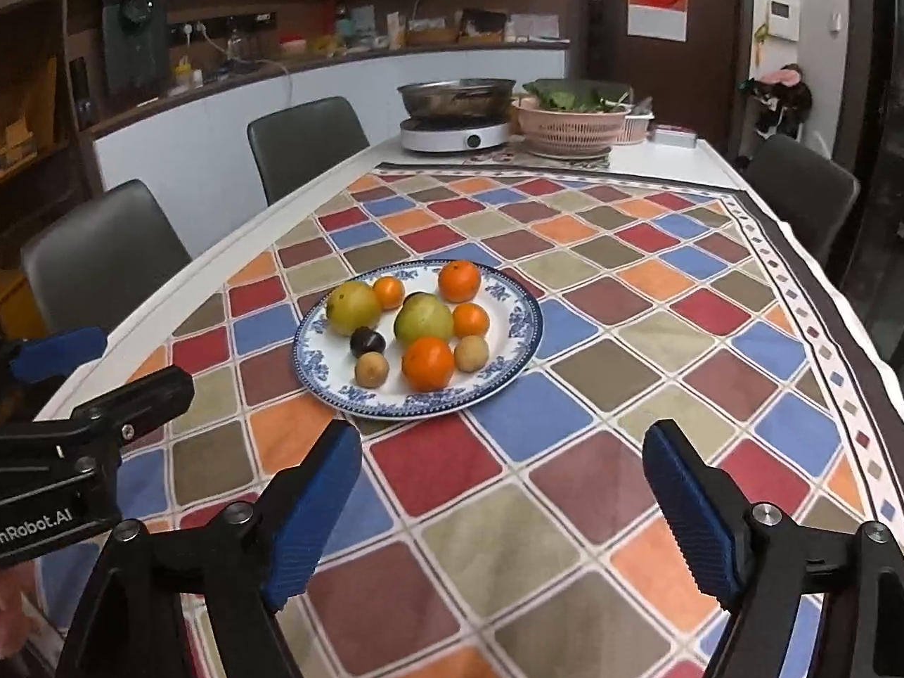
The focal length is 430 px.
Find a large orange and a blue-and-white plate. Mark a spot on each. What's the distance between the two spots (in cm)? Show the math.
Large orange: pixel (427, 361), depth ≈ 30.1 cm
Blue-and-white plate: pixel (321, 354), depth ≈ 34.3 cm
Gap in the image plane ≈ 10.0 cm
Depth gap = 34.3 - 30.1 = 4.2 cm
Distance = sqrt(gap in the image plane^2 + depth gap^2) = sqrt(10.0^2 + 4.2^2) = 10.8 cm
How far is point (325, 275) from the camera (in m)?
0.474
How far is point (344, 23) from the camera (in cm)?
195.2
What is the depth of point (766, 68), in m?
1.731
